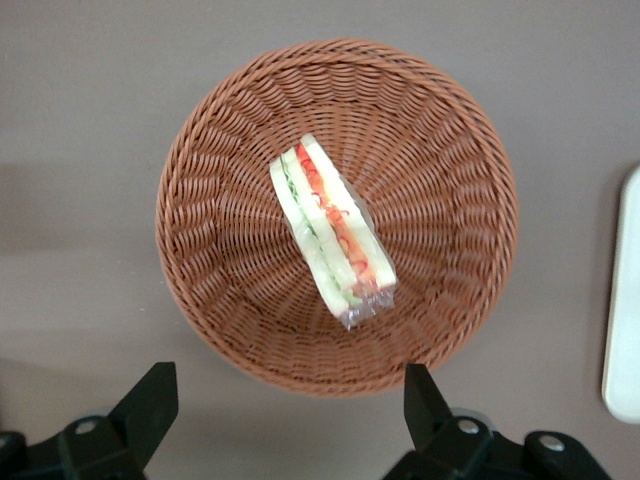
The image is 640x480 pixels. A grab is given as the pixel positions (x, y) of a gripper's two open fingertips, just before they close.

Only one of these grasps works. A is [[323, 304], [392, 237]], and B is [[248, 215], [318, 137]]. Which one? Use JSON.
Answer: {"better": "A", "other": "slips"}

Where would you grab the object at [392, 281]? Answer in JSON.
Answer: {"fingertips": [[291, 279], [377, 195]]}

